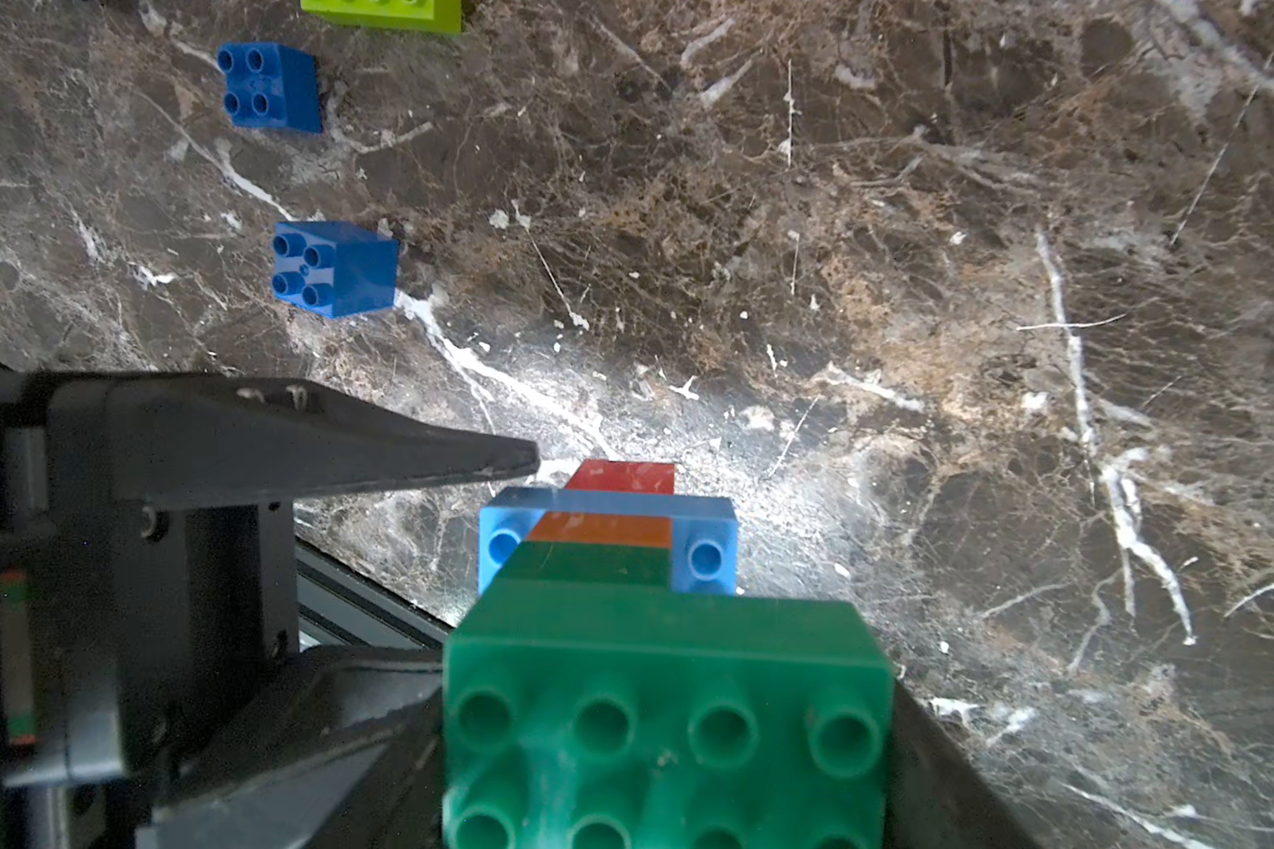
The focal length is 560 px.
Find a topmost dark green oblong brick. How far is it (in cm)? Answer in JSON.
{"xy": [664, 670], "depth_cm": 7.9}
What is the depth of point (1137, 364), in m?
0.210
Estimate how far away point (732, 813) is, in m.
0.076
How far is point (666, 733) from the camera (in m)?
0.078
